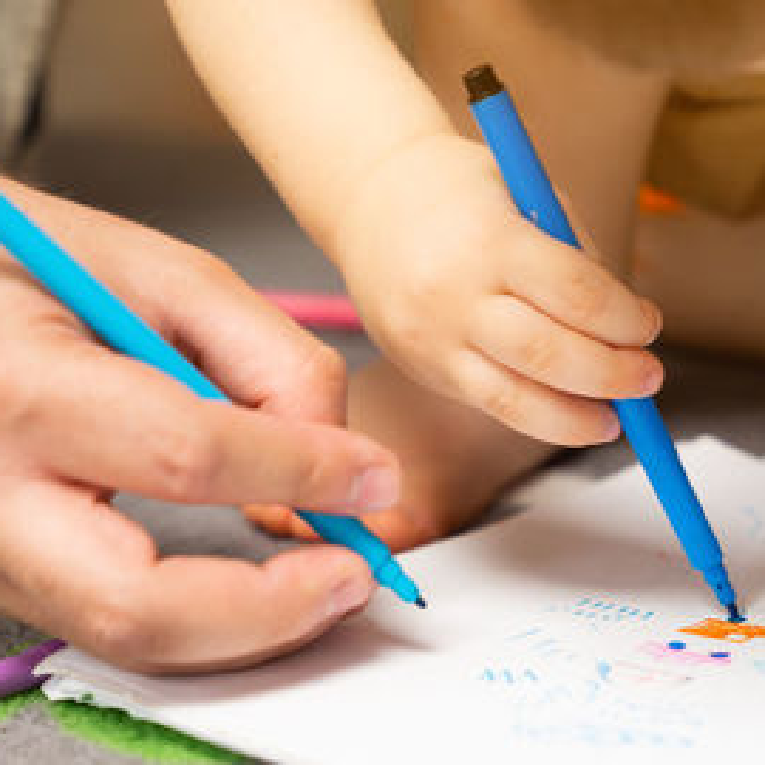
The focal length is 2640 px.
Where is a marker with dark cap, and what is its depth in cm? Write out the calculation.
Pixel: (633, 412)
Edge pixels: (474, 72), (735, 616)
Size in the image = √((735 - 474)² + (616 - 72)²) = 603 px
Physical size ≈ 13.8 cm
Distance from the camera = focal length × physical size / size in the image = 2640 × 13.8 / 603 = 60.4 cm
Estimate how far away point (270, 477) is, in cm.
55.7
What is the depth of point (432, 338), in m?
0.61
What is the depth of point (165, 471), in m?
0.55
